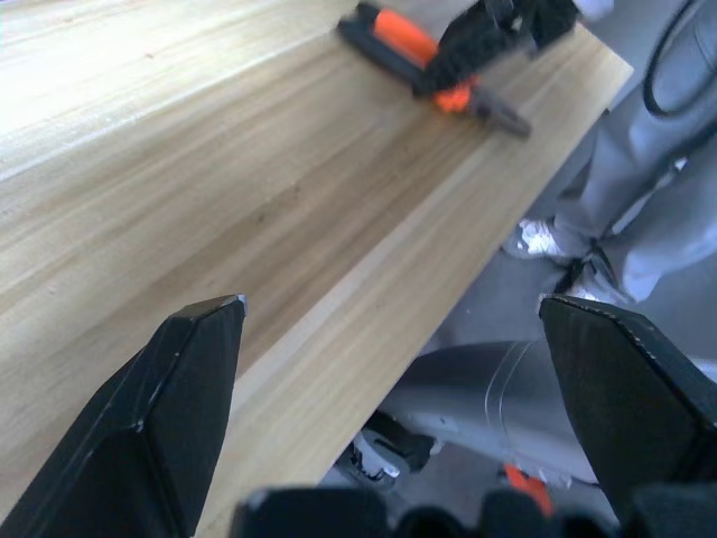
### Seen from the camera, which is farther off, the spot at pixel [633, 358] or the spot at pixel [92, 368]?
The spot at pixel [92, 368] is further.

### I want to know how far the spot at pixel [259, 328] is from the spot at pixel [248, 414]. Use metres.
It's about 0.037 metres.

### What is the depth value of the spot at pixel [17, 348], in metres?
I'd say 0.162 metres.

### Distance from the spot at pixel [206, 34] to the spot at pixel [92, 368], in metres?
They're about 0.203 metres apart.

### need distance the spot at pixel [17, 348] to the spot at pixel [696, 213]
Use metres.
Best guess: 1.004 metres.

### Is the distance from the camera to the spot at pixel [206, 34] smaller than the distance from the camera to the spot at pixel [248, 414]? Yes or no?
no

